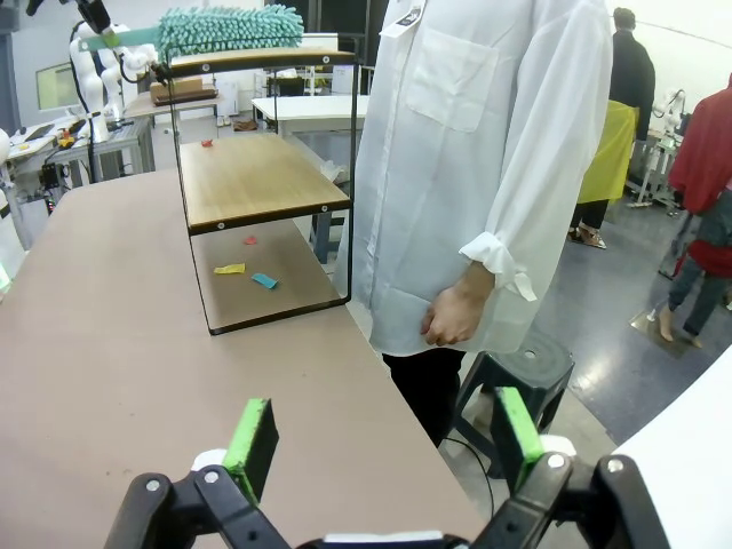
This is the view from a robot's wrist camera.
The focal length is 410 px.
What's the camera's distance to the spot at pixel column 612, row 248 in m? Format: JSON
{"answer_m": 2.69}

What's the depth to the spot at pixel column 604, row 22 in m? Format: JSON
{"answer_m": 0.38}

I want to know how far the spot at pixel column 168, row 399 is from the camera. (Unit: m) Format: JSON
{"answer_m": 0.43}

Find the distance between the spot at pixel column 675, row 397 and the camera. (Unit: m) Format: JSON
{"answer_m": 1.48}

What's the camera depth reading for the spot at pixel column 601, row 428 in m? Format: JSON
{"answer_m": 1.38}

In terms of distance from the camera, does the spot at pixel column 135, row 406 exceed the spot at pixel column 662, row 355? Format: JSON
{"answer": false}

